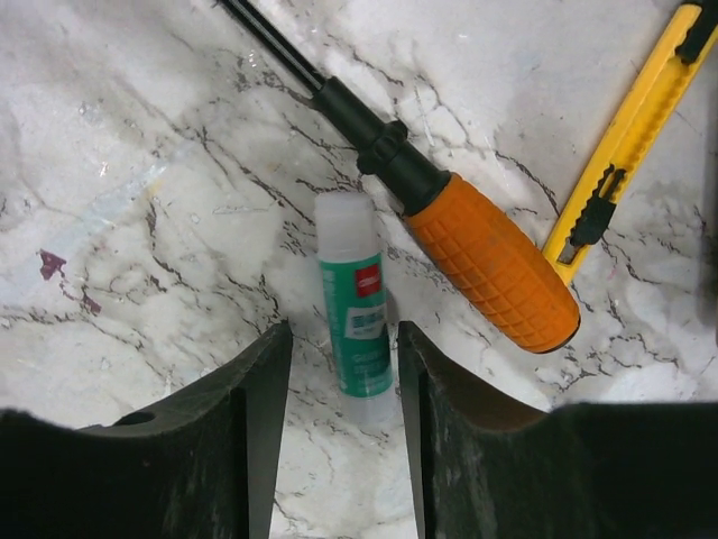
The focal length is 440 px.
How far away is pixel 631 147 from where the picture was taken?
0.455ft

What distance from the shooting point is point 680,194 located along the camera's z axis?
15.3 cm

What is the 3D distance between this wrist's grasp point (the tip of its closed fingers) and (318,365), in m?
0.021

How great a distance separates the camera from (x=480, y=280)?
0.431 feet

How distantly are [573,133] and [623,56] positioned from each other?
2.6 centimetres

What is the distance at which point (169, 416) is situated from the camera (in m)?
0.072

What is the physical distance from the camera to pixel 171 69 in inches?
4.74

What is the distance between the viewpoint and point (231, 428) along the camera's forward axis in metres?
0.080

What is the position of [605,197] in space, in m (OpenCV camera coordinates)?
(0.079, -0.025, 0.142)

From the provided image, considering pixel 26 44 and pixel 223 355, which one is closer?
pixel 26 44

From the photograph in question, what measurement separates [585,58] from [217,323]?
14.4 cm

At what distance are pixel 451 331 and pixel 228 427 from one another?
101 mm

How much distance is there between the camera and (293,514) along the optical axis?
7.27 inches

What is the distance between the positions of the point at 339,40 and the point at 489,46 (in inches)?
1.74

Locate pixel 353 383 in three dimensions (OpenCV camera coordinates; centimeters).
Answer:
(-0.3, 3.6, 14.3)

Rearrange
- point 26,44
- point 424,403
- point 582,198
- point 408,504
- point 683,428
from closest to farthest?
point 683,428 < point 424,403 < point 26,44 < point 582,198 < point 408,504

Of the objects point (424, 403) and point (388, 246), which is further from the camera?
point (388, 246)

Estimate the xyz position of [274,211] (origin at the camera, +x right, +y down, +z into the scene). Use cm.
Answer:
(-2.8, -1.9, 13.8)

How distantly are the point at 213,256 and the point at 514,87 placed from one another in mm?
107

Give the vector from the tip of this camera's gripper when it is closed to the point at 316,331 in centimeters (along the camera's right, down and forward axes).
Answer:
(-1.0, 0.1, 0.6)

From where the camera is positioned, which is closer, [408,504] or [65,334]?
[65,334]

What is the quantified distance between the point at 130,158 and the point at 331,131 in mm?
59

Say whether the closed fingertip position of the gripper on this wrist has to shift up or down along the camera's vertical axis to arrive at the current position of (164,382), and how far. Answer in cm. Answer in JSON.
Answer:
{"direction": "down", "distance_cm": 1.9}

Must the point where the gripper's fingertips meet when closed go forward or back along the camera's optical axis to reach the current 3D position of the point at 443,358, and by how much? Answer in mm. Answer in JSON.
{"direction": "back", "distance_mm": 43}

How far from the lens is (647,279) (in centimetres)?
16.4

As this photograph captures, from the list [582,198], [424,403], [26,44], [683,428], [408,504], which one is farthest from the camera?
[408,504]

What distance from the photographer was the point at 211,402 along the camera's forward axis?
0.080 m
